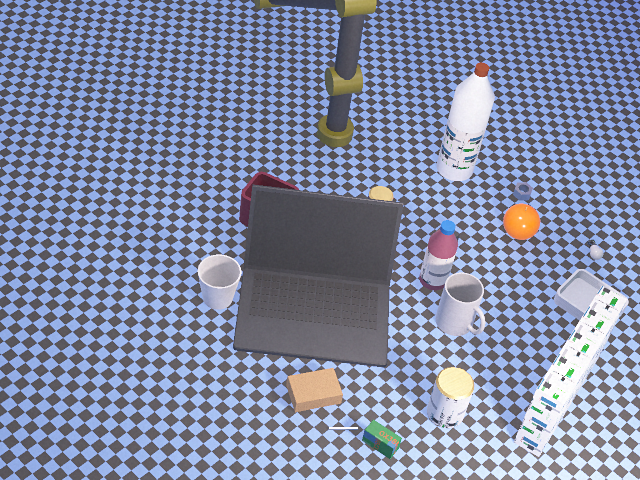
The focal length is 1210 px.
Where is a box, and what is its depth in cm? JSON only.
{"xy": [569, 371], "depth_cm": 224.5}
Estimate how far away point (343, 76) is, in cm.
268.9
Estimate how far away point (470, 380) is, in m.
2.304
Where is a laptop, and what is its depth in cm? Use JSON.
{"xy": [317, 276], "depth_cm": 255.7}
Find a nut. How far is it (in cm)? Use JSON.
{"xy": [521, 188], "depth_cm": 280.2}
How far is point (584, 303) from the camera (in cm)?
260.0
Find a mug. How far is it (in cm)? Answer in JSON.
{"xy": [460, 305], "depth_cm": 243.2}
